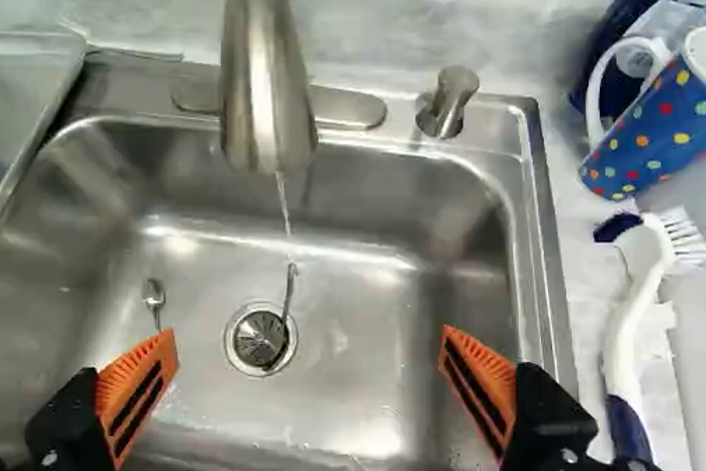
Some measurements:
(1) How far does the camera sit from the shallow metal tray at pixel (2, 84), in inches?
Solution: Its depth is about 17.0in.
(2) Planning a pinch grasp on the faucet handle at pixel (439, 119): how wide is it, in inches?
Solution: About 1.5in.
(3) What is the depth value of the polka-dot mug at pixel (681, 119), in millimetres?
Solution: I'd say 252mm.
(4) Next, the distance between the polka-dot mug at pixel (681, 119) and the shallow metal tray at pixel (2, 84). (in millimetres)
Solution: Around 725mm.
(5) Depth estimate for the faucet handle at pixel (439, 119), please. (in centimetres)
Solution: Depth: 37.5cm.
